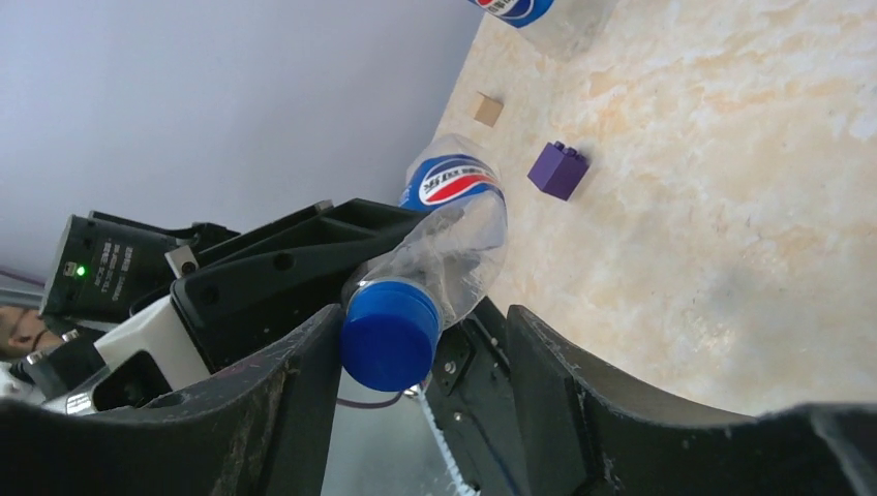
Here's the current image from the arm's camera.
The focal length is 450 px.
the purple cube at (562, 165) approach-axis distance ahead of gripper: 23.2 centimeters
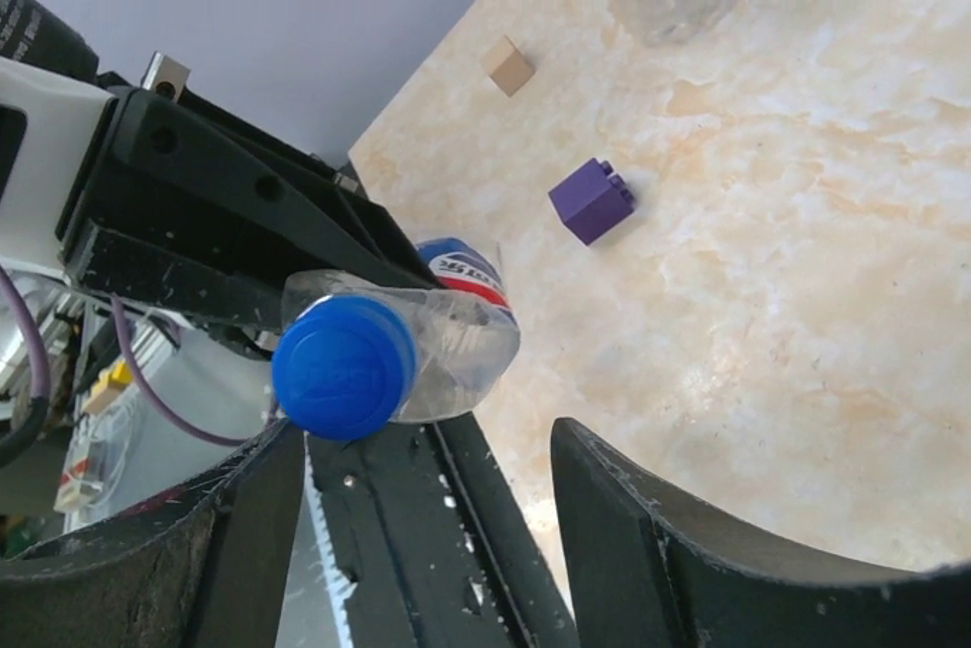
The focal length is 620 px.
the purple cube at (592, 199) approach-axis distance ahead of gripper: 23.7 centimeters
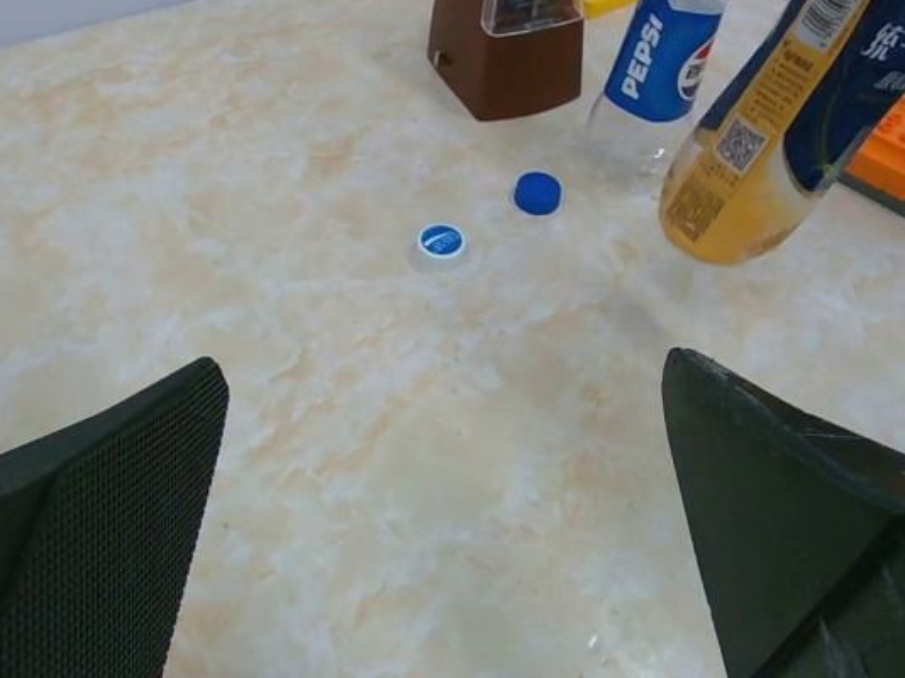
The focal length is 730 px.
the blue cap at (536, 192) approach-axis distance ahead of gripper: 26.6 centimeters
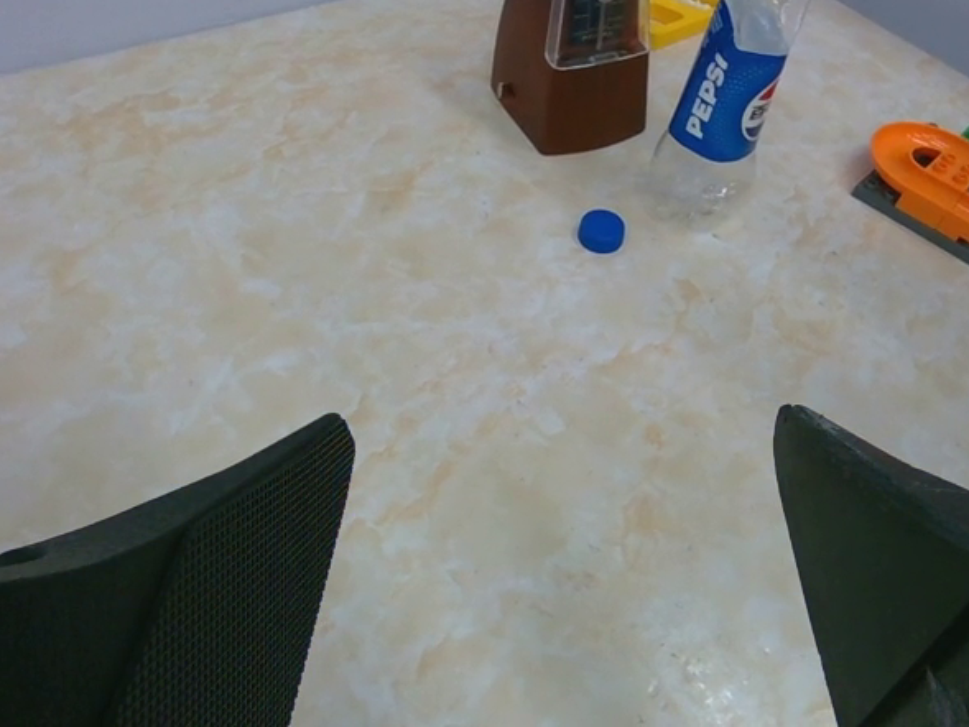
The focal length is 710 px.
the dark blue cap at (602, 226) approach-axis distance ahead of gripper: 27.1 centimeters
